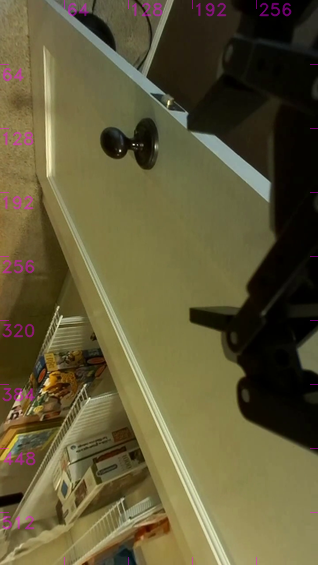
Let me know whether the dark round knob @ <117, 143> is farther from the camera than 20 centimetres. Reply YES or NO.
YES
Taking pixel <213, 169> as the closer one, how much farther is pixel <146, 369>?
approx. 33.1 centimetres
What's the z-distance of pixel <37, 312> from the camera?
approx. 209.8 centimetres
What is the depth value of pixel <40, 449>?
approx. 173.9 centimetres
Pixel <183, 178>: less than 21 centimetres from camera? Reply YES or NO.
NO
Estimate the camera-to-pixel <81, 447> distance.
approx. 106.6 centimetres
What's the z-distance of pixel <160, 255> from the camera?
approx. 53.9 centimetres
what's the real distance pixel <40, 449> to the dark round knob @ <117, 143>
approx. 179.1 centimetres
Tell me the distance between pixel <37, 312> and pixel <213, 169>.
approx. 197.3 centimetres
